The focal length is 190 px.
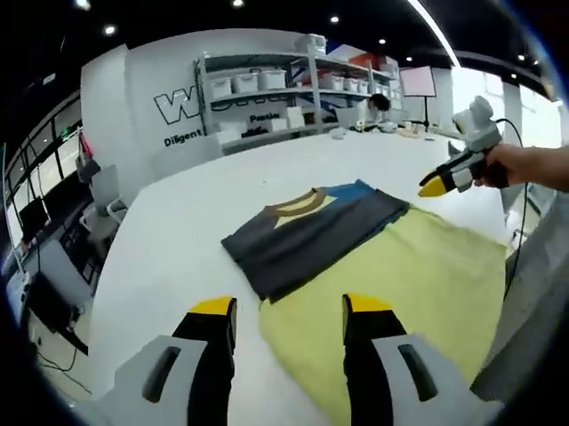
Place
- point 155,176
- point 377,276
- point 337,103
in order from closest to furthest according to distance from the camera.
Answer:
1. point 377,276
2. point 155,176
3. point 337,103

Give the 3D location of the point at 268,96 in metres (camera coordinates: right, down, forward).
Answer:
(-0.328, -1.851, 2.587)

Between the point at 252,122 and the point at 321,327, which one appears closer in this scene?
the point at 321,327

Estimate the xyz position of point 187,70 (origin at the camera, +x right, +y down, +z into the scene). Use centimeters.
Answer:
(-139.9, -195.8, 175.8)

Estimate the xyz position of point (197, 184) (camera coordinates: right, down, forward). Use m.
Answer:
(-0.332, -0.103, 0.629)

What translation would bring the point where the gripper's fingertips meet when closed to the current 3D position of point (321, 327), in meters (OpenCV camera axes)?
(0.035, 0.064, 0.036)

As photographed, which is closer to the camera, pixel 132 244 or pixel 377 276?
pixel 377 276

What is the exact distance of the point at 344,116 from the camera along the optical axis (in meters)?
2.106

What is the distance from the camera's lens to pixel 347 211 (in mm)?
329

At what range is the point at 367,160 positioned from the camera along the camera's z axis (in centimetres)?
62.8

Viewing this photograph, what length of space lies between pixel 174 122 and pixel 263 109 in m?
1.372

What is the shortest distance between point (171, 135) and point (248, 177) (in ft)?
7.282

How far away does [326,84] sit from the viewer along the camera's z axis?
261.6 centimetres

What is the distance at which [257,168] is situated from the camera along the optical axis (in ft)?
2.225

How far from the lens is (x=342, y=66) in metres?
2.489

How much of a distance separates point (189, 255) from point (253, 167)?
1.562 ft

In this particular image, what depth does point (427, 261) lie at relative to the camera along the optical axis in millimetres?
203

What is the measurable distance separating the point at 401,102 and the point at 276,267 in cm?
515.1

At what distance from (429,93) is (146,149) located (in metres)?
3.456

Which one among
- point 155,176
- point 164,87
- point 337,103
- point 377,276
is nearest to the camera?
point 377,276

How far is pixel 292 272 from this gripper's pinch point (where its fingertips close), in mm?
103

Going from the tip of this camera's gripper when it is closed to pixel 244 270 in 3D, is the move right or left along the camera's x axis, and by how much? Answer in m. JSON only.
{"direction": "left", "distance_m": 0.055}

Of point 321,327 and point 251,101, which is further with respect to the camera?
point 251,101

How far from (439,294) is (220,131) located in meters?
2.186

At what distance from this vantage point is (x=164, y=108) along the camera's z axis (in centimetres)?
181.3

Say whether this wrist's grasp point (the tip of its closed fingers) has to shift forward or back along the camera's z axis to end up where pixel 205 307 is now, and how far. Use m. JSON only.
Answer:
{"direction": "back", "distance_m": 0.041}

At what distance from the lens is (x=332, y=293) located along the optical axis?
0.196 m
